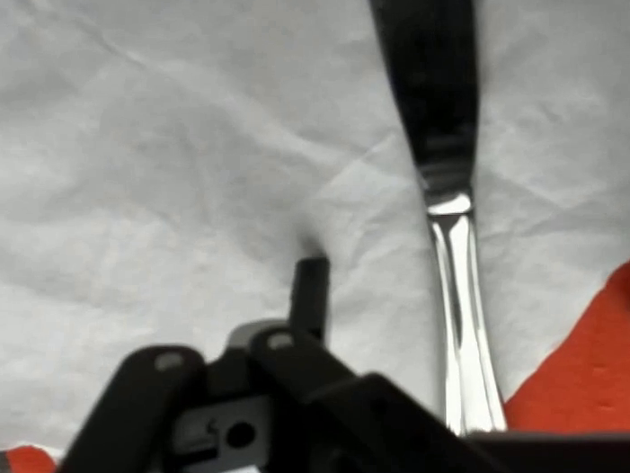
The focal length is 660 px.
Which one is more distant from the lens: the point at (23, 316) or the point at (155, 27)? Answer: the point at (23, 316)
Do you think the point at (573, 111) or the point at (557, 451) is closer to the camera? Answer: the point at (557, 451)
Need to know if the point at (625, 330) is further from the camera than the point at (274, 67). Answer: yes
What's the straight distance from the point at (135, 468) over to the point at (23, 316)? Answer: 0.101 meters
